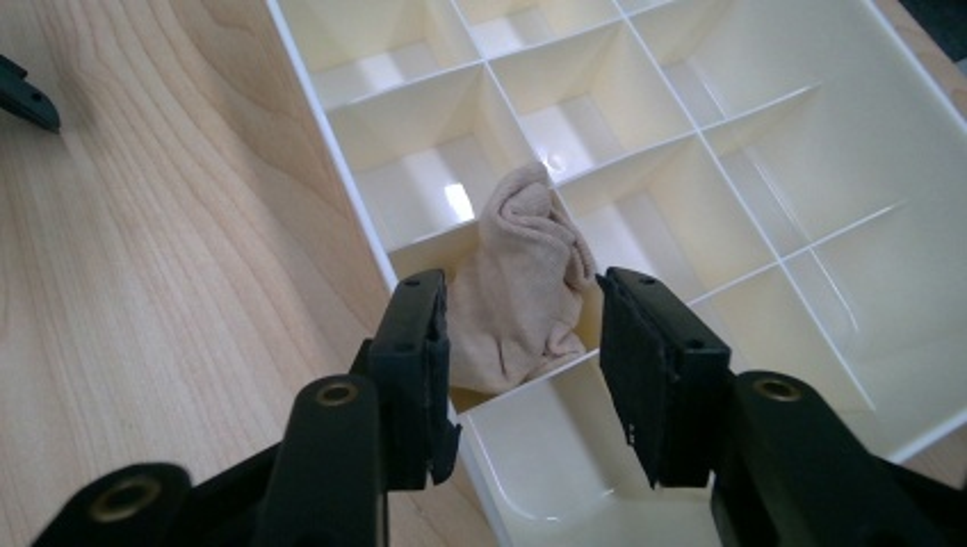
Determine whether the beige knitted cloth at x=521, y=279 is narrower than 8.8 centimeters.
yep
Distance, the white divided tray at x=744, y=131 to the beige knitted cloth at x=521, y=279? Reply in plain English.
In the real scene, the white divided tray at x=744, y=131 and the beige knitted cloth at x=521, y=279 are separated by 13.5 centimeters, point to point.
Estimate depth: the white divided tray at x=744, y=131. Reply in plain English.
The scene depth at the white divided tray at x=744, y=131 is 21.5 centimeters.
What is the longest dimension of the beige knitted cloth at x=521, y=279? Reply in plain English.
The overall length of the beige knitted cloth at x=521, y=279 works out to 7.5 centimeters.
